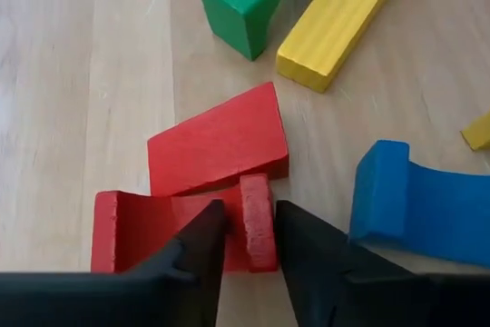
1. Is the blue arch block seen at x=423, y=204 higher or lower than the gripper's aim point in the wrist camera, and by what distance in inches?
0.4 up
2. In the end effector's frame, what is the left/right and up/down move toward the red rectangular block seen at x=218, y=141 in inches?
0.5 left, then 1.0 up
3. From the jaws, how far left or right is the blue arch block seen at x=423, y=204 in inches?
2.2 right
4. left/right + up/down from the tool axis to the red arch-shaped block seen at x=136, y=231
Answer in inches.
1.6 left, then 0.0 down
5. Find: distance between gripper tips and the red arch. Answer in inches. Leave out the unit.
0.8
